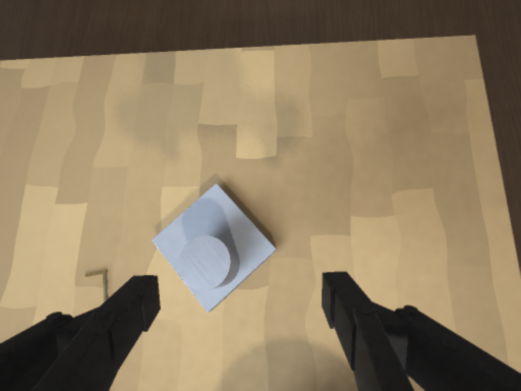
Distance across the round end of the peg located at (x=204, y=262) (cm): 3.8 centimetres
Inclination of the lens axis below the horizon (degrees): 74°
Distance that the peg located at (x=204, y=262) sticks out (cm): 3.9 centimetres
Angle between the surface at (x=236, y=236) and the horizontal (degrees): 0°
